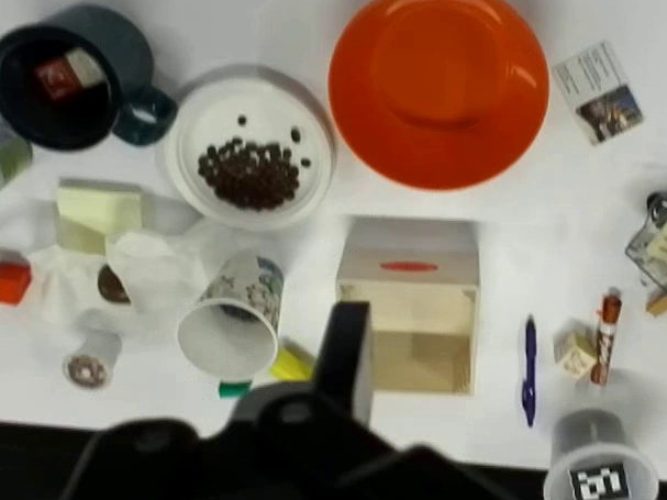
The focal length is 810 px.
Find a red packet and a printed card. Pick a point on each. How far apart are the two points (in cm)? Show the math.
Red packet: pixel (56, 78), depth ≈ 65.7 cm
Printed card: pixel (597, 91), depth ≈ 68.2 cm
Gap across the image ≈ 44.5 cm
Depth gap = 68.2 − 65.7 = 2.5 cm
Straight-line distance = √(gap across the image² + depth gap²) = √(44.5² + 2.5²) = 44.6 cm
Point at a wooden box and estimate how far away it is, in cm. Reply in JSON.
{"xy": [408, 253], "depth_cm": 75.7}
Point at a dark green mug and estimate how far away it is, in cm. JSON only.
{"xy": [124, 44], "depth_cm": 64.5}
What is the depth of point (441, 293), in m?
0.810
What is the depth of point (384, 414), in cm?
88.2
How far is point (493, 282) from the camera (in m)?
0.792
